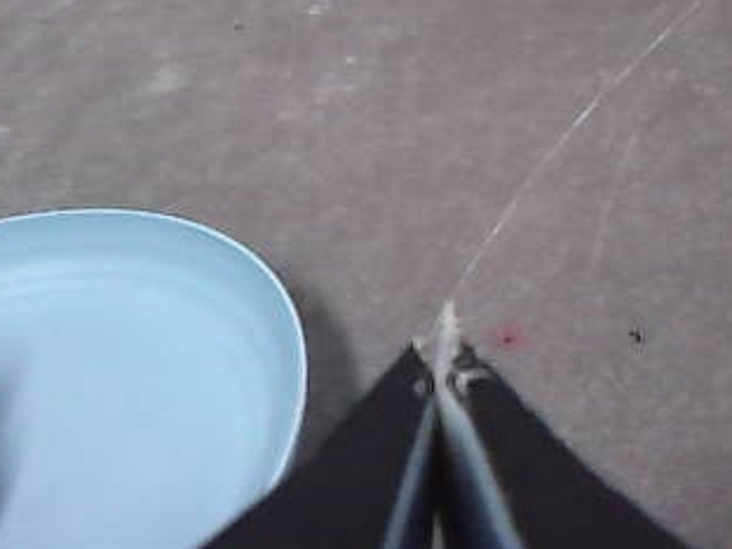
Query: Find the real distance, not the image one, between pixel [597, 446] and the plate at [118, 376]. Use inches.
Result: 5.6 inches.
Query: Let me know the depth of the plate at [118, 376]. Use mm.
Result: 327 millimeters.
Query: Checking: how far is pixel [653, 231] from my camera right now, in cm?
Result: 33.9 centimeters.
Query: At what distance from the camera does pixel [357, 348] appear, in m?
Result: 0.324 meters.
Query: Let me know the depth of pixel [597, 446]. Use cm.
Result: 27.7 centimeters.
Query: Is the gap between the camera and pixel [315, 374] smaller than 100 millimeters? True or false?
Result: False.
